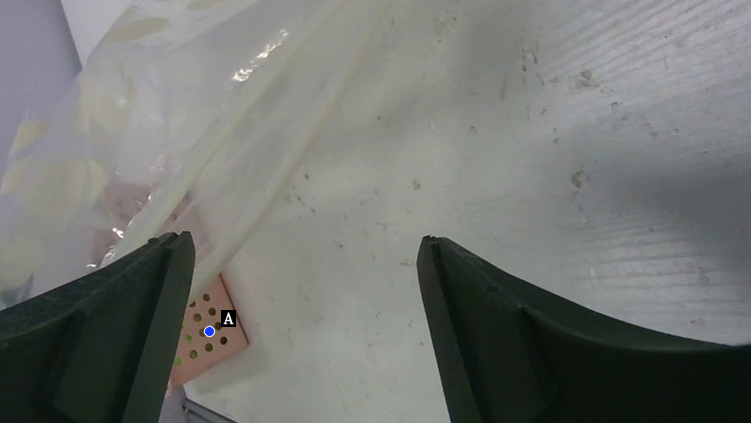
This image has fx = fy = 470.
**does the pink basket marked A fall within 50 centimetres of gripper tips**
Yes

